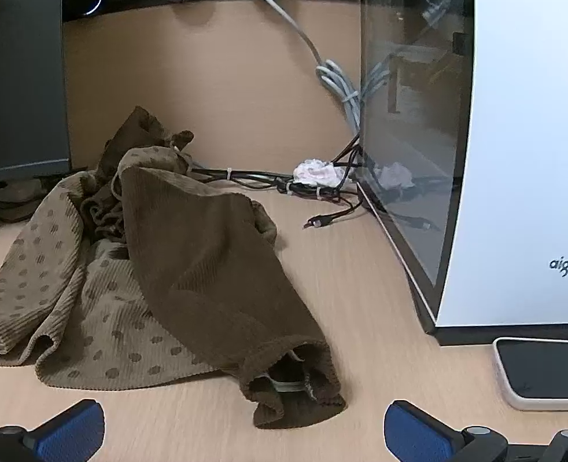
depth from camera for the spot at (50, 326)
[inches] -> 10.4 inches or so.
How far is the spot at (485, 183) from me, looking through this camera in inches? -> I'd say 9.9 inches.
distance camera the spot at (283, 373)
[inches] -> Roughly 9.1 inches from the viewpoint.
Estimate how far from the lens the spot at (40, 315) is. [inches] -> Its depth is about 11.7 inches.
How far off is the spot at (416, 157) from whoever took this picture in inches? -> I'd estimate 14.1 inches.
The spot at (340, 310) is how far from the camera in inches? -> Its depth is about 13.8 inches.
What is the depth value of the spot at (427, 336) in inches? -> Depth: 12.5 inches.
